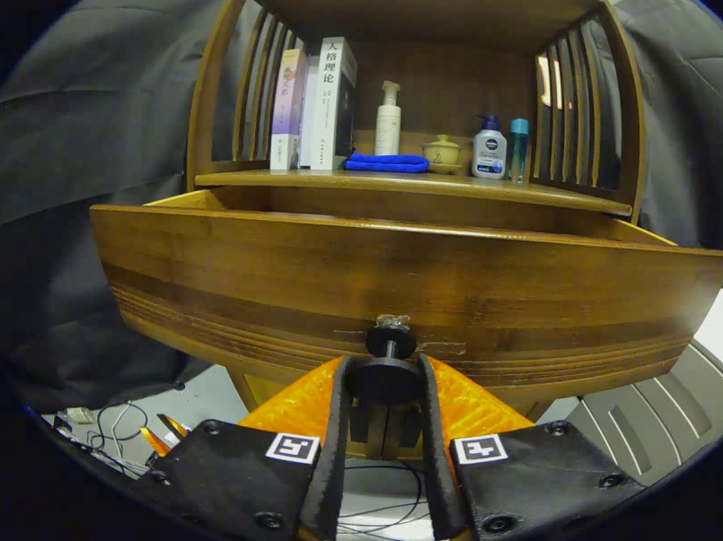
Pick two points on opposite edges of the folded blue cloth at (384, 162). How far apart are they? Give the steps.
Physical span ≈ 13.4 cm
Edges: (346, 161), (428, 165)
Apparent span = √((428 - 346)² + (165 - 161)²) = 82 px
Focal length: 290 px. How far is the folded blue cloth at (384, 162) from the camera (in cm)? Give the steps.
Distance from the camera = focal length · physical span / apparent span = 290 · 13.4 / 82 = 47.4 cm
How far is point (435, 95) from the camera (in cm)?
56.0
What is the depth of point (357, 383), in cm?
11.8
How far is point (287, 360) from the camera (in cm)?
16.5
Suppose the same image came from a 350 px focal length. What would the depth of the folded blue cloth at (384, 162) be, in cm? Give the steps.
Distance from the camera = focal length · physical span / apparent span = 350 · 13.4 / 82 = 57.2 cm
